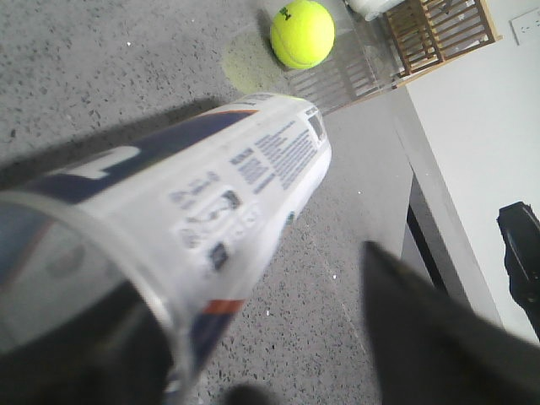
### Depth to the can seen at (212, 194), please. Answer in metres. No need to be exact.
It's 0.13 m away.

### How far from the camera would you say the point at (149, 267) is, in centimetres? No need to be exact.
Depth: 10 cm.

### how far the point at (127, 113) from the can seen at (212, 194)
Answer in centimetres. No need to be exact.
Best guess: 11 cm.

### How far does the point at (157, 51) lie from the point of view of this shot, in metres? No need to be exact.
About 0.26 m.

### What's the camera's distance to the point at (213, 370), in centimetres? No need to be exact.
Its depth is about 21 cm.

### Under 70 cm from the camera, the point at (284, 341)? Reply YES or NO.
YES.

